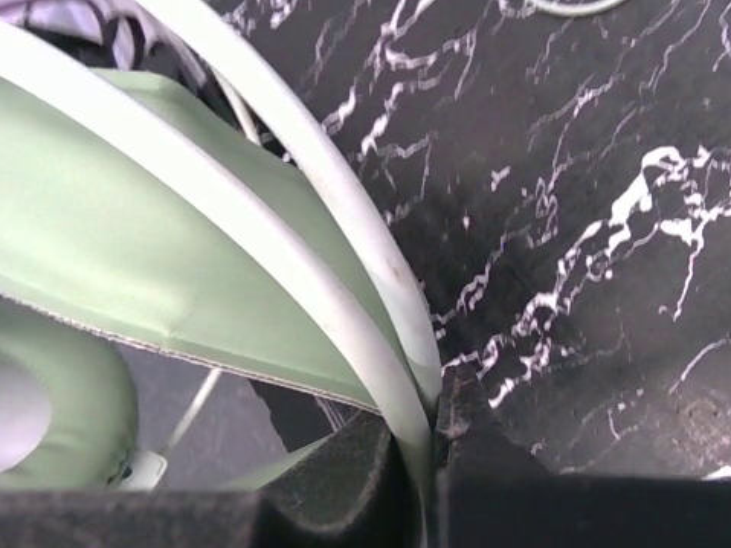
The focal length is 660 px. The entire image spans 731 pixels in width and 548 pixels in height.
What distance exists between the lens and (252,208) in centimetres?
9.7

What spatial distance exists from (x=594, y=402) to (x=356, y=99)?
0.864 feet

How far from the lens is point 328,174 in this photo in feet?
0.360

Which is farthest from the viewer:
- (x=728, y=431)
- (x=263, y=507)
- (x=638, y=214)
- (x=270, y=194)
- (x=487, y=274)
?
(x=487, y=274)

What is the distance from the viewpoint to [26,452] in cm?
20.9

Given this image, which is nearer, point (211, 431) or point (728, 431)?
point (728, 431)

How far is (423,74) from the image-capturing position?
438 mm

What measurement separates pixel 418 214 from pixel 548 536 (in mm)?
410

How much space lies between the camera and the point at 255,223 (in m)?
0.097

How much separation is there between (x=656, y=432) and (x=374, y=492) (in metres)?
0.305

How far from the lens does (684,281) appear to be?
1.075 feet

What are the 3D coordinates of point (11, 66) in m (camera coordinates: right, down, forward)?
(-0.046, -0.027, 0.096)

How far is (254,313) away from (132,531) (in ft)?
0.235

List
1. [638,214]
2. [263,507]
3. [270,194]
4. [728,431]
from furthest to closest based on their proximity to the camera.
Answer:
[638,214] > [728,431] > [270,194] > [263,507]

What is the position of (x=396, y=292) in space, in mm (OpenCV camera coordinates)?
(5, 3, 110)

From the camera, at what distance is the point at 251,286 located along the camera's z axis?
0.343ft

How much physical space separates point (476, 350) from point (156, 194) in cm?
32.3

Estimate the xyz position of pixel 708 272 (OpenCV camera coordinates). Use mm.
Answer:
(177, -1, 320)

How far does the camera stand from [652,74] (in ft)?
1.123

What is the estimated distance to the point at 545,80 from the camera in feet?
1.255

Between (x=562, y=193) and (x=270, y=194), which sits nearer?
(x=270, y=194)

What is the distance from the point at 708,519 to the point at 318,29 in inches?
20.07

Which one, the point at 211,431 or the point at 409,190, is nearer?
the point at 409,190
